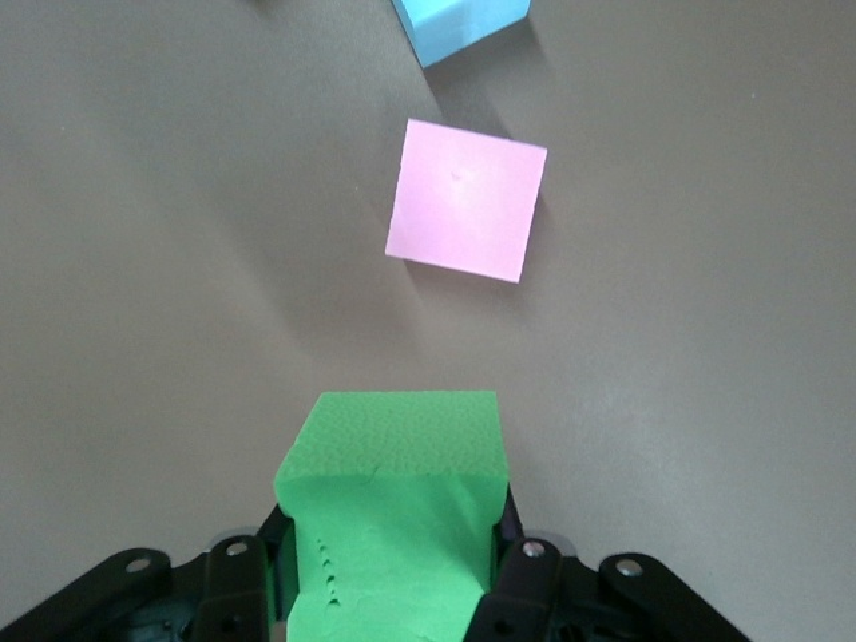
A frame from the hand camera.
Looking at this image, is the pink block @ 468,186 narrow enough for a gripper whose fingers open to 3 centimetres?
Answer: nope
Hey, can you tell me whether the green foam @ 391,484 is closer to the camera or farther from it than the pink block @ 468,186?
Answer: closer
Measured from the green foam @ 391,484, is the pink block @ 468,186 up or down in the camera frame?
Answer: up
